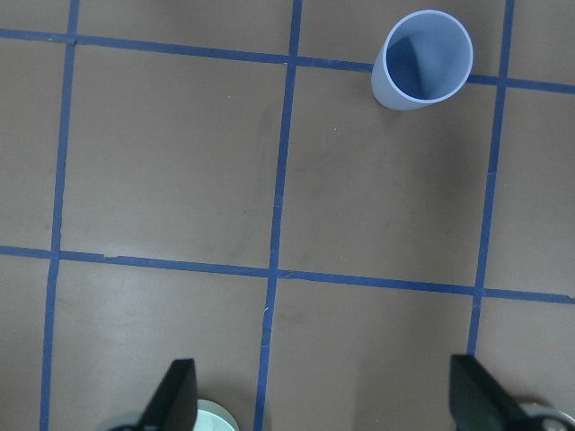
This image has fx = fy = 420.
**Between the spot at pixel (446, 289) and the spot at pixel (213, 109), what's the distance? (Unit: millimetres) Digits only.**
332

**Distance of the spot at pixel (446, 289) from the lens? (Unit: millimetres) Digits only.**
477

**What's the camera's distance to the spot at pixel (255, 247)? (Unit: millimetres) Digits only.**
471

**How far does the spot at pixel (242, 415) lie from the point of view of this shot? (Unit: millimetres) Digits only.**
484

